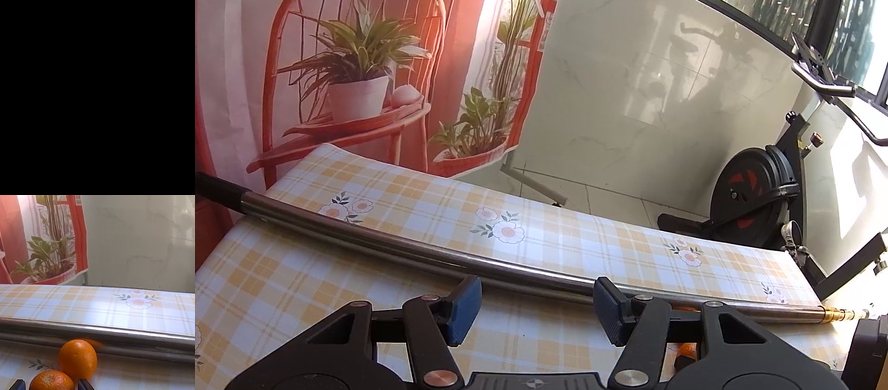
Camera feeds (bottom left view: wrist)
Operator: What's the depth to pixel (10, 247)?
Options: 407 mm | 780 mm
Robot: 780 mm
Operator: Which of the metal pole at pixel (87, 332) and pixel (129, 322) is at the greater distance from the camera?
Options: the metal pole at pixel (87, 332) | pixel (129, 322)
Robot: pixel (129, 322)
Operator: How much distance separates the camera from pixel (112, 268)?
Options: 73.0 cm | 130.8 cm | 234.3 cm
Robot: 130.8 cm
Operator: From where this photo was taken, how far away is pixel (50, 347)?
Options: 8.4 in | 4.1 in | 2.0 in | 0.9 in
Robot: 8.4 in
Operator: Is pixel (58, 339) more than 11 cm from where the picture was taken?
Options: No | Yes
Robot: Yes
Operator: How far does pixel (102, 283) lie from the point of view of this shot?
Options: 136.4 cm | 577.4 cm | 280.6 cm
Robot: 136.4 cm
